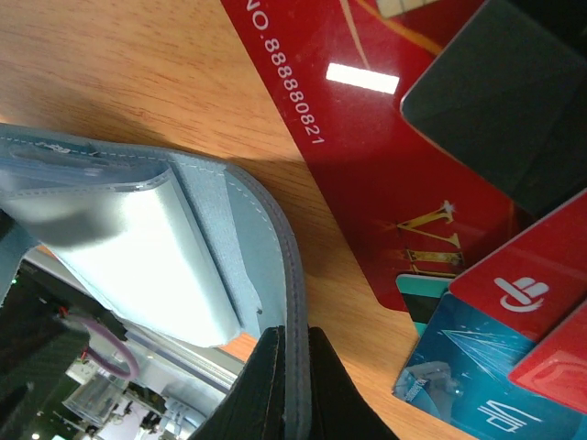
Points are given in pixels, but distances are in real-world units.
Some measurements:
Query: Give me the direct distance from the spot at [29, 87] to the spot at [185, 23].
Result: Straight line: 7.2cm.
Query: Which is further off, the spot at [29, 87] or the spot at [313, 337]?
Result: The spot at [29, 87], by depth.
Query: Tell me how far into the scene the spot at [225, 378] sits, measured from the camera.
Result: Somewhere near 27.5cm.
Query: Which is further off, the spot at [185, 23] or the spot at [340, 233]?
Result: The more distant is the spot at [340, 233].
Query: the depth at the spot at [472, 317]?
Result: Somewhere near 7.7cm.
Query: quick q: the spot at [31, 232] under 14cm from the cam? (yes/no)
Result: yes
